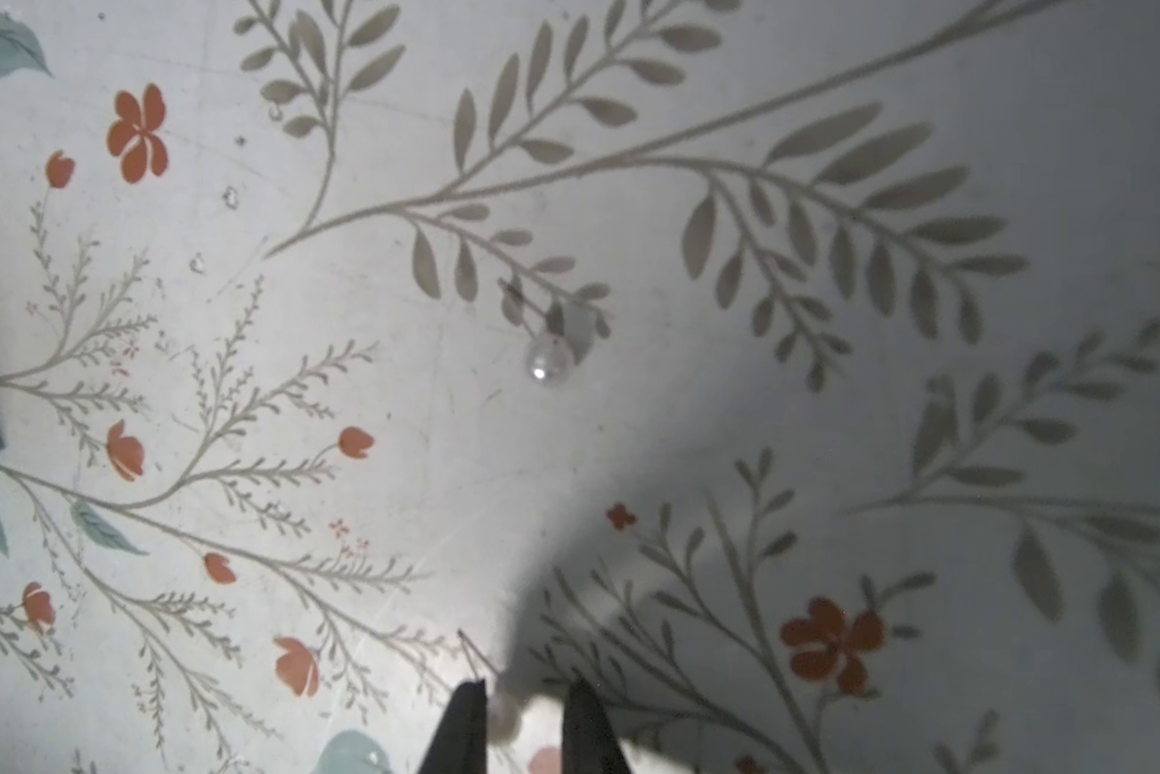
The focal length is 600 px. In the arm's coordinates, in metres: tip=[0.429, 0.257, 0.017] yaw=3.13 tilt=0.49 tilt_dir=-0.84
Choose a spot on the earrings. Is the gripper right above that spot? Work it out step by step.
Earrings: pixel (503, 718)
Where the gripper would land: (544, 697)
Error right in the image: about -0.007 m
Error up in the image: about -0.005 m
Image right, in the arm's axes = (cos(yaw), sin(yaw)) = (cos(3.13), sin(3.13)) = (-1.000, 0.012)
Image up, in the arm's axes = (-sin(yaw), cos(yaw)) = (-0.012, -1.000)
Move = error right * image right + error up * image up = -0.007 * (-1.000, 0.012) + (-0.005) * (-0.012, -1.000) = (0.007, 0.005) m
Target = tip + move = (0.429, 0.257) + (0.007, 0.005) = (0.436, 0.262) m
Length of the move = sqrt(0.007^2 + 0.005^2) = 0.009 m
Lined up (within 0.02 m)? 0.009 < 0.02, so yes
